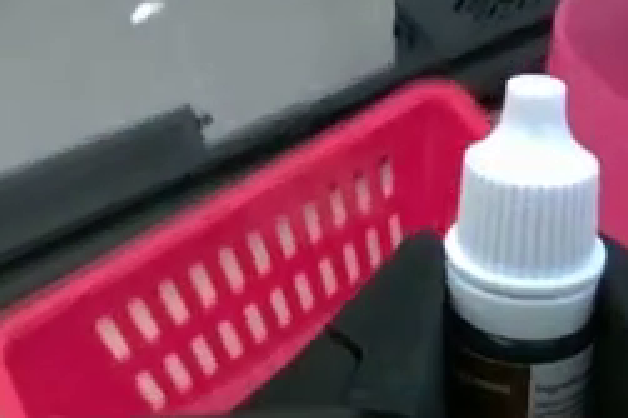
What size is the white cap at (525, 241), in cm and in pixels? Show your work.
Actual size ~ 2.8 cm
Opposite edges: (525, 76), (525, 339)
Size in the image = 339 - 76 = 263 px
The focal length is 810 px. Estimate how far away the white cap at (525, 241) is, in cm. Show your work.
Distance from the camera = focal length * actual size / size in the image = 810 * 2.8 / 263 = 8.6 cm
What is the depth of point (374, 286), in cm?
8.8
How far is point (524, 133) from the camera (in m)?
0.087
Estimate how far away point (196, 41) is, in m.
1.339
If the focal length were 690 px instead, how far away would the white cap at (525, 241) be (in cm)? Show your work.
Distance from the camera = focal length * actual size / size in the image = 690 * 2.8 / 263 = 7.3 cm
